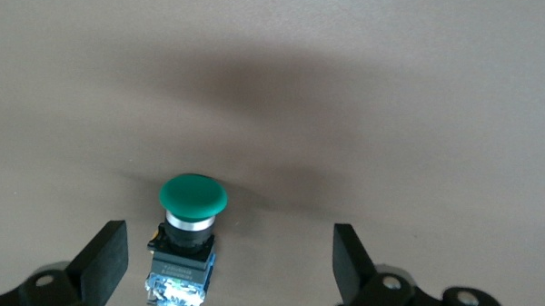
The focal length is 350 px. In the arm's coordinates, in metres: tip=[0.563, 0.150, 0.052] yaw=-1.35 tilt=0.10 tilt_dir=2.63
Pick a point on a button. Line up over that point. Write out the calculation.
Button: at (191, 212)
Spot straight below the gripper: (244, 182)
Error right in the image ≈ -0.026 m
Error up in the image ≈ -0.005 m
Image right, in the arm's axes = (cos(yaw), sin(yaw)) = (cos(-1.35), sin(-1.35)) = (0.219, -0.976)
Image up, in the arm's axes = (-sin(yaw), cos(yaw)) = (0.976, 0.219)
Move = error right * image right + error up * image up = -0.026 * (0.219, -0.976) + (-0.005) * (0.976, 0.219) = (-0.011, 0.024) m
Target = tip + move = (0.563, 0.150) + (-0.011, 0.024) = (0.552, 0.174) m
Distance to move = sqrt((-0.011)^2 + 0.024^2) = 0.026 m
Lined up to begin with (within 0.02 m)? 0.026 >= 0.02, so no
